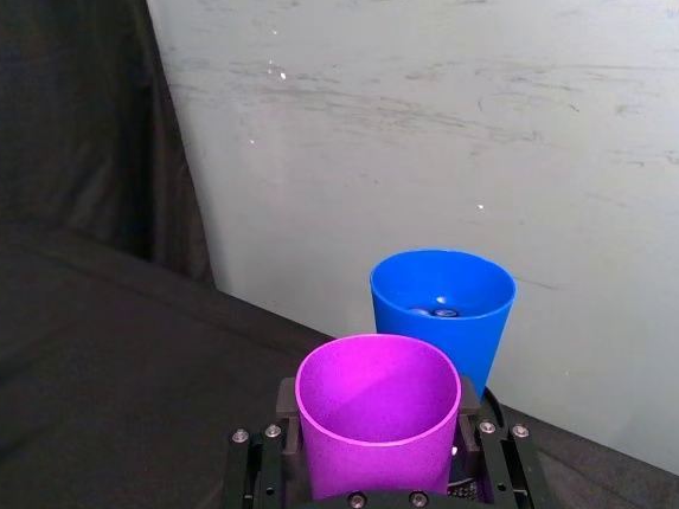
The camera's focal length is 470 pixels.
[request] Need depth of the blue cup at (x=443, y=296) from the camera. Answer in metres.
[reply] 0.240
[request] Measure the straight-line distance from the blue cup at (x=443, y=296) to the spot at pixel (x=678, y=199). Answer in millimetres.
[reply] 370
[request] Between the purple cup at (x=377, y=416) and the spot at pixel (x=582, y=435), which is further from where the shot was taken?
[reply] spot at pixel (x=582, y=435)
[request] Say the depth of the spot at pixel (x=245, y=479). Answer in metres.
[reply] 0.129
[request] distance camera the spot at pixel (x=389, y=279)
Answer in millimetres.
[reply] 228
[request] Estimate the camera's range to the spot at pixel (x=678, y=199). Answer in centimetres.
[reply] 46.2
